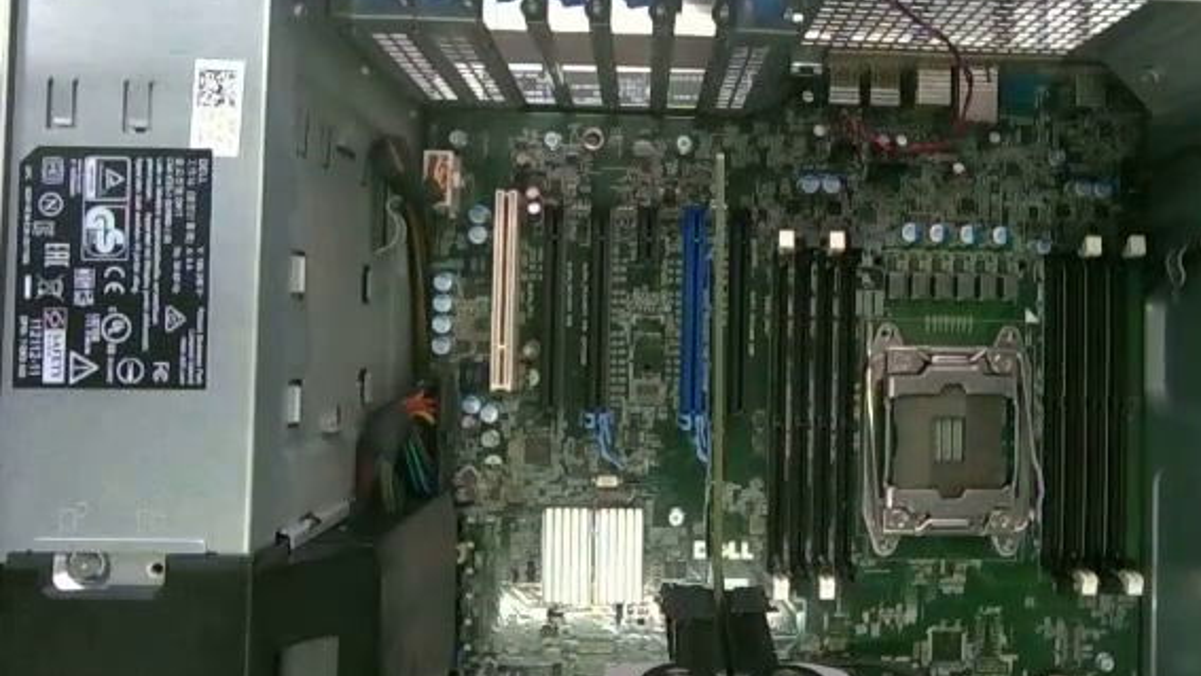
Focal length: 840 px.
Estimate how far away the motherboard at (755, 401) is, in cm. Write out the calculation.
Physical size ≈ 26.4 cm
Opposite edges: (455, 400), (1046, 402)
Apparent size = √((1046 − 455)² + (402 − 400)²) = 591 px
Distance from the camera = focal length × physical size ÷ apparent size = 840 × 26.4 ÷ 591 = 37.5 cm
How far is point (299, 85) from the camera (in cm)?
24.5
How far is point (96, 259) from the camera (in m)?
0.220
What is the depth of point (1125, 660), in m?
0.375
